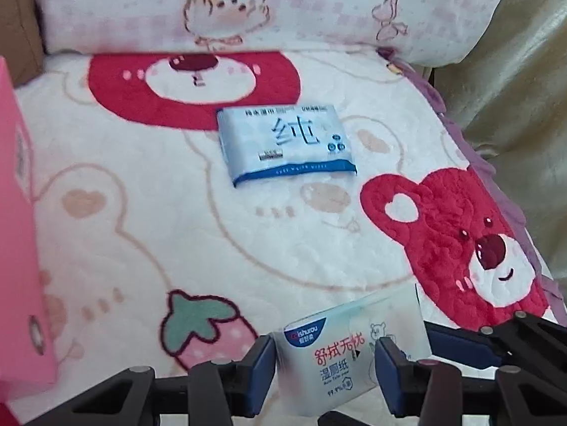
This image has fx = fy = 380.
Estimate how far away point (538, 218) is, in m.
0.625
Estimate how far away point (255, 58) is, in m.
0.370
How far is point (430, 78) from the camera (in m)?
0.751
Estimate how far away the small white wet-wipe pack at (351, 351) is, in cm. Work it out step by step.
Physical size ≈ 4.0 cm
Opposite edges: (334, 307), (367, 392)
Size in pixels = sqrt((367 - 334)^2 + (392 - 307)^2) = 91 px
Depth = focal length * physical size / size in pixels = 380 * 4.0 / 91 = 16.7 cm
